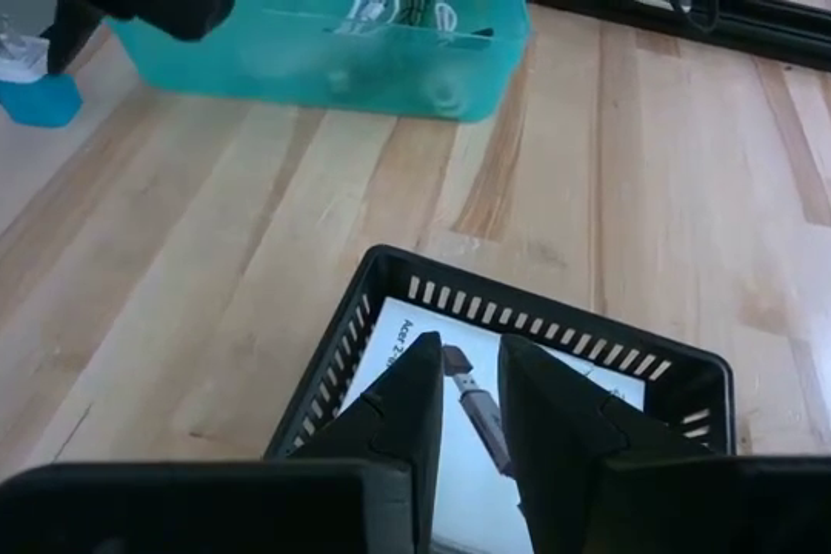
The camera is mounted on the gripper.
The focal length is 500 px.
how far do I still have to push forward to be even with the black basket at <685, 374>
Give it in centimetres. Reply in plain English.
For the fingertips to be even with the black basket at <685, 374>, the arm must advance 8.2 centimetres.
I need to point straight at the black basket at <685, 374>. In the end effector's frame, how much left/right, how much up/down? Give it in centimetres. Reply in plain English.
To line the gripper up with the black basket at <685, 374> in its own frame, it should move 9.4 centimetres right and 5.6 centimetres down.
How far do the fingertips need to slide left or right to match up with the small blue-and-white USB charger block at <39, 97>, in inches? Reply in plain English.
I need to move sideways to line up with the small blue-and-white USB charger block at <39, 97>, and the move is 9.2 inches left.
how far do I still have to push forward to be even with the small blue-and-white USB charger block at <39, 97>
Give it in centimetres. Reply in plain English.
To be level with the small blue-and-white USB charger block at <39, 97>, the gripper must still advance 20.3 centimetres.
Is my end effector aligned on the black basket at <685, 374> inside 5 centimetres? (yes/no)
No.
